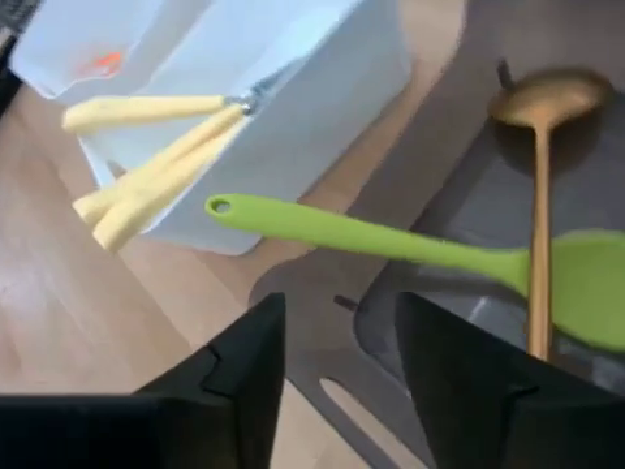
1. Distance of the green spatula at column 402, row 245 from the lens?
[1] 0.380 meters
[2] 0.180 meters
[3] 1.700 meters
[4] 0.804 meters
2
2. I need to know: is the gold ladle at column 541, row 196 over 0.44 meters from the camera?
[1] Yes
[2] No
2
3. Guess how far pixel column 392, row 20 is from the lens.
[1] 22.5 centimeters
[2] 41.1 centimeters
1
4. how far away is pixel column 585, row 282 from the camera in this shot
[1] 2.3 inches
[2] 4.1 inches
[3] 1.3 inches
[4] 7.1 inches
4
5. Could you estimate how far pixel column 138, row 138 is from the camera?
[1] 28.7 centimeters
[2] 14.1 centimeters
1
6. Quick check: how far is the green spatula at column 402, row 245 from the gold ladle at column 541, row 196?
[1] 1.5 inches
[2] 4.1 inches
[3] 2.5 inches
3
